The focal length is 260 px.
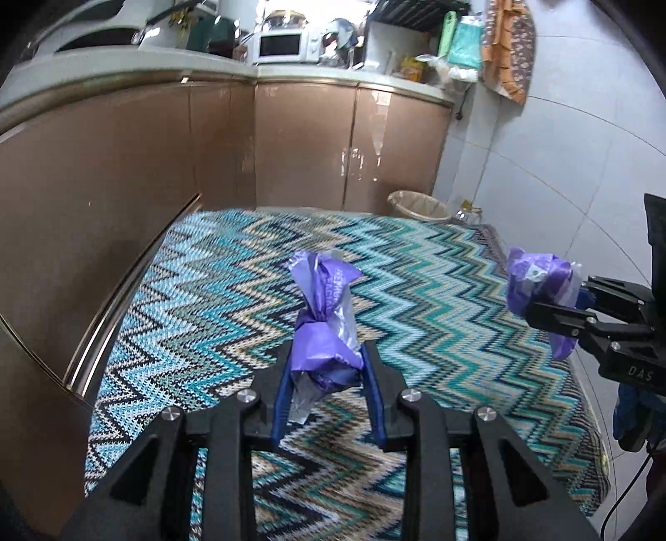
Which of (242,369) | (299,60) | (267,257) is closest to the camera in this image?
(242,369)

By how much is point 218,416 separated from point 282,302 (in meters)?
0.22

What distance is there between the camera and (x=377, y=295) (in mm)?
303

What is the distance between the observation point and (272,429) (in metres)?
0.07

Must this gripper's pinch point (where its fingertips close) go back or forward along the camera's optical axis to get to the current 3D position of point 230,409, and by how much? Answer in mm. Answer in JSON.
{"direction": "back", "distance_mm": 62}

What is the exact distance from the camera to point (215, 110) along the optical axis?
22.86 inches

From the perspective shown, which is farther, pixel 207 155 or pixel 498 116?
pixel 498 116

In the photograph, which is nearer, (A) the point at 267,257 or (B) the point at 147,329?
(B) the point at 147,329

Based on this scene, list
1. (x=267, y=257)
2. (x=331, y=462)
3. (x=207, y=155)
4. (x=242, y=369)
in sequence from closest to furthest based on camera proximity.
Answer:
(x=331, y=462) → (x=242, y=369) → (x=267, y=257) → (x=207, y=155)

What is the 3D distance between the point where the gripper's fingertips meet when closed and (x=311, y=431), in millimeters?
101

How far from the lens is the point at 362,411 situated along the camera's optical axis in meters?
0.20

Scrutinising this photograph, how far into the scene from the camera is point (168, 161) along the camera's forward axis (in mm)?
424

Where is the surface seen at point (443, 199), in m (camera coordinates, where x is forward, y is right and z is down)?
(1.115, 0.557, -0.391)

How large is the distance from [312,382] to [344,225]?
335mm

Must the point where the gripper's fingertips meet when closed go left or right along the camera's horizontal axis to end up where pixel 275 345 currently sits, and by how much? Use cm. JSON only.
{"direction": "left", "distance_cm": 5.1}

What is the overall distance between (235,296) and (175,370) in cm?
11.0

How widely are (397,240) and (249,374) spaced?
11.69 inches

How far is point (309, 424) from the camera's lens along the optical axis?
0.18 m

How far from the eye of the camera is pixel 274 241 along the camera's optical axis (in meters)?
0.36

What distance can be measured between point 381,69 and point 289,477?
1.85m

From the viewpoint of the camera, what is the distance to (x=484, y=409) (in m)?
0.06

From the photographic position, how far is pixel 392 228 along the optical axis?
41.7 cm

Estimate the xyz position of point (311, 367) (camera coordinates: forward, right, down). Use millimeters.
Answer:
(95, -7, 34)

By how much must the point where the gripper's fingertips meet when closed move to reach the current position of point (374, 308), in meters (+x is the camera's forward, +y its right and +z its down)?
(0.156, 0.052, -0.002)

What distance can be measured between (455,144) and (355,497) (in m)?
1.25

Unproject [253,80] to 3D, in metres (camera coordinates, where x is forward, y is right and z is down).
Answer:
(0.818, -0.326, -0.857)

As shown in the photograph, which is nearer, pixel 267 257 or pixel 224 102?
pixel 267 257
